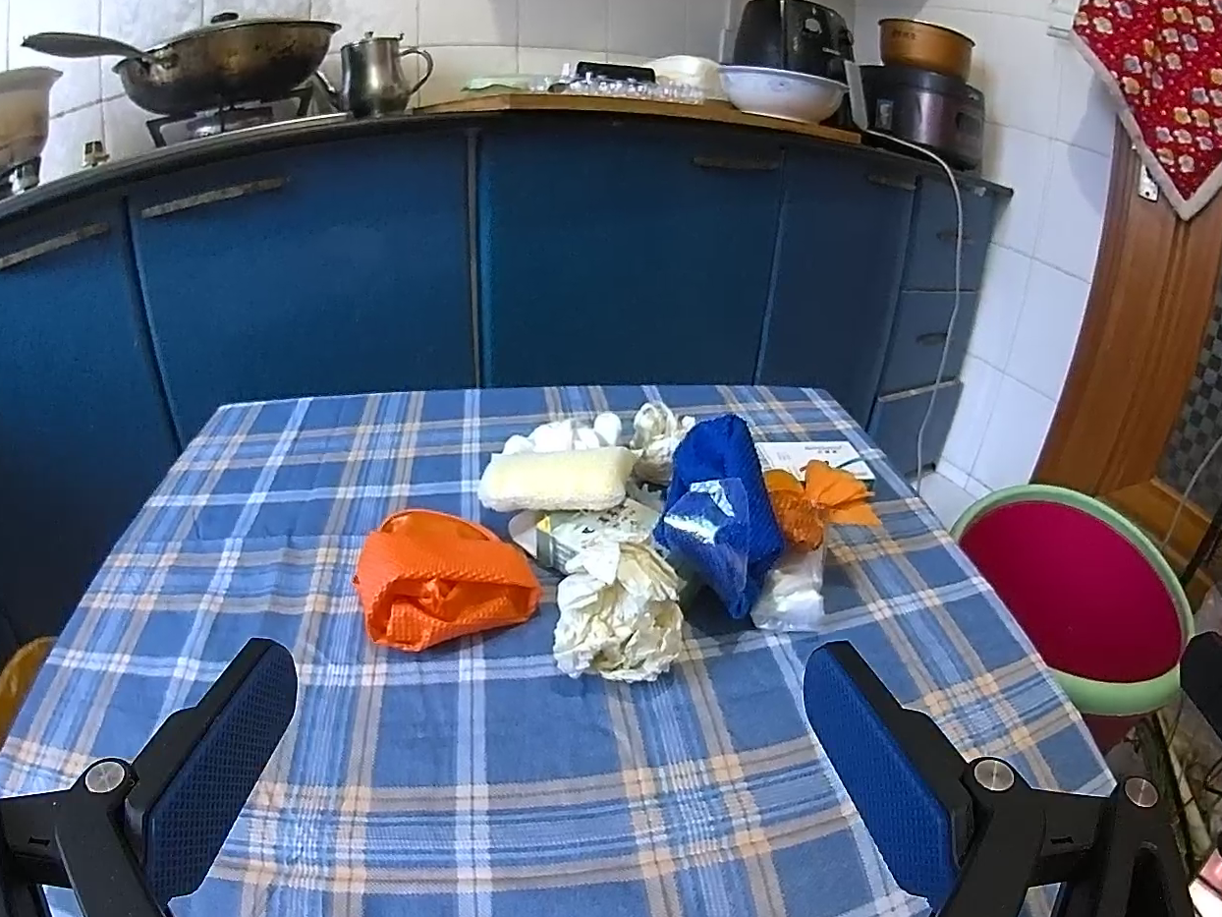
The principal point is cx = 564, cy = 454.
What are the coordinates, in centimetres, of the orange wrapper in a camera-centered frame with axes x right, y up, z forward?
(13.6, -1.7, 29.7)
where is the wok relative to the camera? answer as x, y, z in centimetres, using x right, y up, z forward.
(-40.2, 49.9, 53.2)
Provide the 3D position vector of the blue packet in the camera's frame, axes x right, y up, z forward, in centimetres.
(7.5, -2.4, 27.3)
